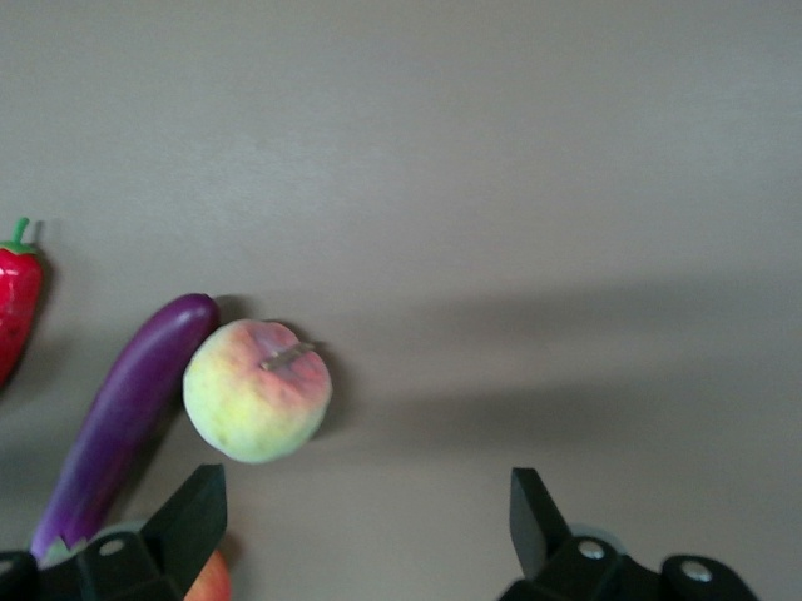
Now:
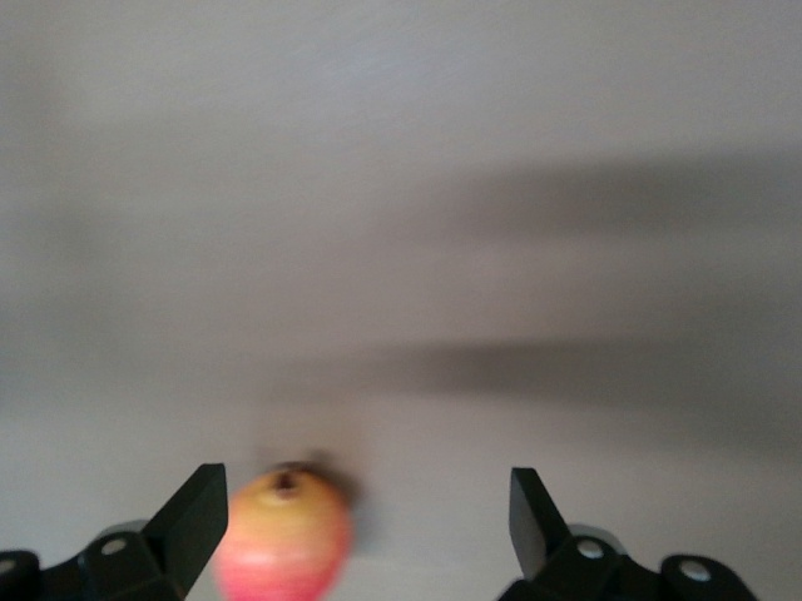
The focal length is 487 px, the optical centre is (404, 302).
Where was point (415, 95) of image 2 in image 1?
[284, 209]
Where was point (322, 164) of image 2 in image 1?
[215, 259]
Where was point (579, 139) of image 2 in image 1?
[400, 237]
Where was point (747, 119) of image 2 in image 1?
[503, 223]
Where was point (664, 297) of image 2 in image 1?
[474, 347]
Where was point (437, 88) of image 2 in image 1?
[300, 204]
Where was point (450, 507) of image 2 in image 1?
[332, 550]
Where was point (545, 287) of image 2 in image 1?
[389, 345]
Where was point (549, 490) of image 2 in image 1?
[412, 520]
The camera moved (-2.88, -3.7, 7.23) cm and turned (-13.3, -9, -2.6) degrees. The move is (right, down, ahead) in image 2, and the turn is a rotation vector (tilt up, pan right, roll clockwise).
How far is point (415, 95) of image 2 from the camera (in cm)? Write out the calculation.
Match in image 1: (284, 209)
Lens distortion: small
With the camera's turn undone = (284, 209) rotated by (13.3, 9, 2.6) degrees = (364, 84)
Shift in x = 364 - 415 = -51 px
Pixels from centre = 364 - 404 = -40 px
Depth = (focal length * move right - pixels from centre * move ahead) / shift = (487 * (-2.88) - (-40) * 7.23) / (-51) = (-1402.56 - (-289.2)) / (-51) = -1113.36 / (-51) = 21.8 cm
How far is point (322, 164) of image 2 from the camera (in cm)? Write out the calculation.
Match in image 1: (215, 259)
Lens distortion: small
With the camera's turn undone = (215, 259) rotated by (13.3, 9, 2.6) degrees = (297, 138)
Shift in y = 138 - 164 = -26 px
Pixels from centre = 138 - 302 = -164 px
Depth = (focal length * move down - pixels from centre * move ahead) / shift = (487 * (-3.7) - (-164) * 7.23) / (-26) = (-1801.9 - (-1185.72)) / (-26) = -616.18 / (-26) = 23.7 cm
